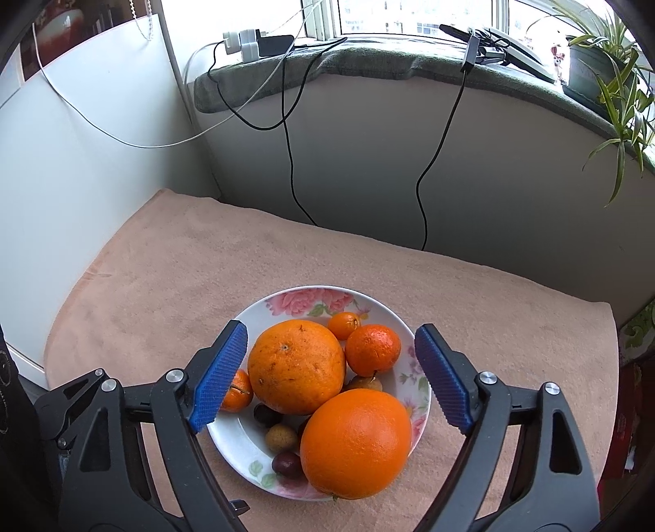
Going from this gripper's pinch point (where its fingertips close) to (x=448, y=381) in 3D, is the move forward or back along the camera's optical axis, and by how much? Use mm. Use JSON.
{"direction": "back", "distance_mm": 55}

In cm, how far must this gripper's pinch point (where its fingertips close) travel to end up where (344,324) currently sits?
6.0

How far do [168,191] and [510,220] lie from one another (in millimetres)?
616

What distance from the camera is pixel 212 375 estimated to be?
75 mm

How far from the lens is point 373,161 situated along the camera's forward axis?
1.147 feet

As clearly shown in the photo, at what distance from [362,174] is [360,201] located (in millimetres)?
55

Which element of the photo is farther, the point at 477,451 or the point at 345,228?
the point at 345,228

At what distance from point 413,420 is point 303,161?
39.5cm

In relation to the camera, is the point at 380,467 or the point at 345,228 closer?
the point at 380,467

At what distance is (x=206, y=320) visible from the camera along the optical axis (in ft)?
0.79

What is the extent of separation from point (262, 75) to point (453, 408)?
440mm

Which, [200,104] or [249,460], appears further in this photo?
[200,104]

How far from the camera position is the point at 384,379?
0.582ft

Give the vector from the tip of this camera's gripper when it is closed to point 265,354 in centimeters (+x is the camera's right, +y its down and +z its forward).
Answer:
(-4.3, 2.7, 2.6)

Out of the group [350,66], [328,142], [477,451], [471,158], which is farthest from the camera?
[328,142]

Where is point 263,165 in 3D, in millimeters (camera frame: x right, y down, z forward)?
(-126, -179, 454)

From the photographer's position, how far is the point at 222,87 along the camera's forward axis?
1.137ft

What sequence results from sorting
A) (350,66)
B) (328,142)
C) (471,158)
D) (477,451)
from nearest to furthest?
(477,451) → (350,66) → (471,158) → (328,142)

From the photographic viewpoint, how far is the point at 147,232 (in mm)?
353

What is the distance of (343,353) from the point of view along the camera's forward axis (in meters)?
0.17

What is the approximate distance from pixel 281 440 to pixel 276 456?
0.043 feet

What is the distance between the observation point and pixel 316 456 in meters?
0.10

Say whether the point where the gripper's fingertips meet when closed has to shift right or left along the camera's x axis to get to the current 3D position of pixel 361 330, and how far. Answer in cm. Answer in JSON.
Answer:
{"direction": "right", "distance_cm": 2.1}

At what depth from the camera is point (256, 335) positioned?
0.21 m

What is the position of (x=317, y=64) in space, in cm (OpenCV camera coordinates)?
(-1.6, -26.2, 26.5)

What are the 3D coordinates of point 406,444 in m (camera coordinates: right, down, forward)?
(0.042, 0.101, 0.105)

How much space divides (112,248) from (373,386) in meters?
0.48
